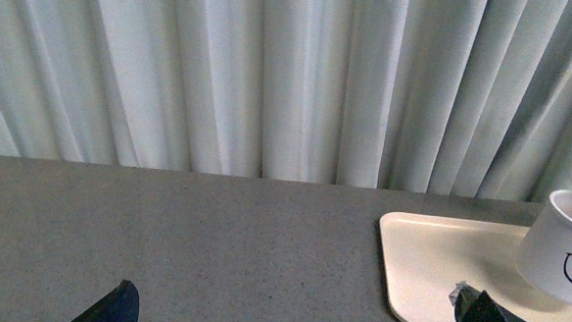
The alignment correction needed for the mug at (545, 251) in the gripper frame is 28.3 centimeters to the right and 16.1 centimeters down.
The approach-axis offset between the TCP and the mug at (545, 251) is 24.4 centimeters.
